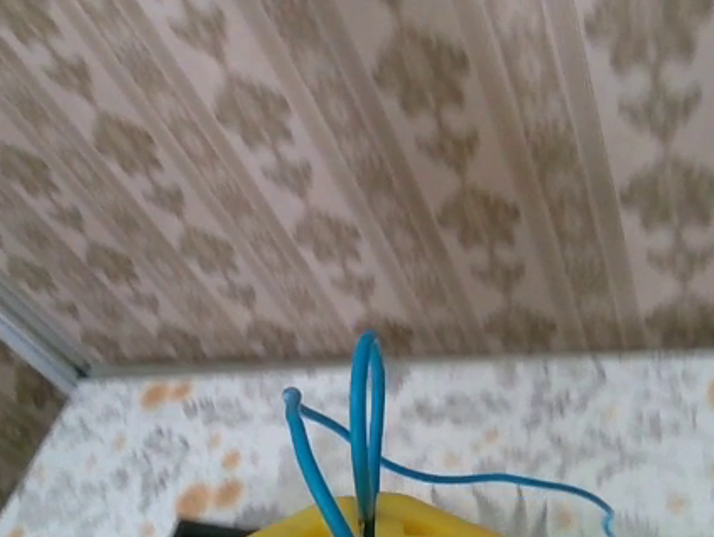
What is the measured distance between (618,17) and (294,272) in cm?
37.1

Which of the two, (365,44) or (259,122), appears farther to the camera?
(259,122)

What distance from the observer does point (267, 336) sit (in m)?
0.745

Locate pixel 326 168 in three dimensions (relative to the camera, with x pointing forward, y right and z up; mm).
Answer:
(532, -24, 81)

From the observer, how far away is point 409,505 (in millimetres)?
88

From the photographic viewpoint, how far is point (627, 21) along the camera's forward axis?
0.381 m

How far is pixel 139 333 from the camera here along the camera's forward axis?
32.71 inches

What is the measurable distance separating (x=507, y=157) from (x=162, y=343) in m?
0.531

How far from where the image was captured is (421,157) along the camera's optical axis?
498 millimetres

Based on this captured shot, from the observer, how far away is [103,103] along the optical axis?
0.550 metres

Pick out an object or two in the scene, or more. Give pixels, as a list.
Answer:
- thin blue cable (363, 397)

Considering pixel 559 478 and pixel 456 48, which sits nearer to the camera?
pixel 456 48

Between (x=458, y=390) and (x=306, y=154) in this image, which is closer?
(x=306, y=154)

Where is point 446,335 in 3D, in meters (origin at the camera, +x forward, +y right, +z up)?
(0.649, 0.088, -0.066)

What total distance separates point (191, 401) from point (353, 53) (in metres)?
0.472

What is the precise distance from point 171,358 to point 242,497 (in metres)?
0.279

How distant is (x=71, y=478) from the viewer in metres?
0.751

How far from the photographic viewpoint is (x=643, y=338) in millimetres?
570
